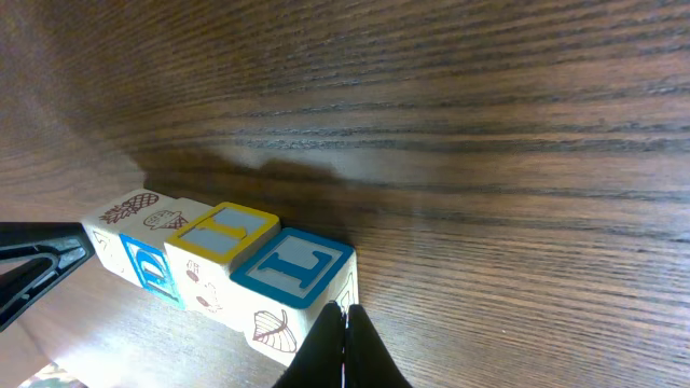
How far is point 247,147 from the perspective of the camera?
12.1 cm

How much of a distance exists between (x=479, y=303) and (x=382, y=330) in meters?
0.042

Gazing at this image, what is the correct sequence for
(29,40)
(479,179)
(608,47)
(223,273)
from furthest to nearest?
1. (29,40)
2. (223,273)
3. (479,179)
4. (608,47)

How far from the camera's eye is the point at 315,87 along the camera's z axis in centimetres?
9.7

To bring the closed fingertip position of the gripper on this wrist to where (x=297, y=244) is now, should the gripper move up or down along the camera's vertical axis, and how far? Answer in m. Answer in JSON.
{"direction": "up", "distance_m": 0.018}

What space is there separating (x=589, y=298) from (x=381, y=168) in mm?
60

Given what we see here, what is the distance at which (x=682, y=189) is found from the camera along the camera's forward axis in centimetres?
6.5

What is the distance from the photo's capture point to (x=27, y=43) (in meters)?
0.169

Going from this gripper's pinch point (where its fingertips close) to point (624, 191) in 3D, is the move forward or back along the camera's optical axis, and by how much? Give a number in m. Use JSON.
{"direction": "back", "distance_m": 0.025}

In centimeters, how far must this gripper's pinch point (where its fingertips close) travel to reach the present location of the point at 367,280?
2.7

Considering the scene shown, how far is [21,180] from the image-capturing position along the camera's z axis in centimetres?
27.1

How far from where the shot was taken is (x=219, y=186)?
14.0cm

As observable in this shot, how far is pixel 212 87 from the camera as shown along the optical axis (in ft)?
0.383

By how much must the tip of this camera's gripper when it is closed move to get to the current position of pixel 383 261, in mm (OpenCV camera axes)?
(13, -13, 18)

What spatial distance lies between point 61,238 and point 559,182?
0.608 feet

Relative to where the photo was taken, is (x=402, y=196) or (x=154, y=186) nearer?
(x=402, y=196)

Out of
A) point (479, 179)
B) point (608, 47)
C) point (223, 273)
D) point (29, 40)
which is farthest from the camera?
point (29, 40)

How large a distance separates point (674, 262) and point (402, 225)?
0.059m

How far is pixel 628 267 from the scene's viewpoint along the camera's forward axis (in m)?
0.076

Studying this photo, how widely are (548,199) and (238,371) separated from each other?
0.684 ft

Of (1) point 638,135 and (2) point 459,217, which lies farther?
(2) point 459,217

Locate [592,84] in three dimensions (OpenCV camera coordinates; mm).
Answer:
(47, -20, 65)

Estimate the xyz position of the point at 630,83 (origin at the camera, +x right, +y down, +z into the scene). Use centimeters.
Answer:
(5.2, -2.0, 6.2)

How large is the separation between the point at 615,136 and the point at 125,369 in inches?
18.76

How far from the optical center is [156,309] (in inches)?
9.58

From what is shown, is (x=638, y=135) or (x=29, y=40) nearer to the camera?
(x=638, y=135)

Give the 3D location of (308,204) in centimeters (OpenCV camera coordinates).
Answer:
(-1.1, 0.4, 11.8)
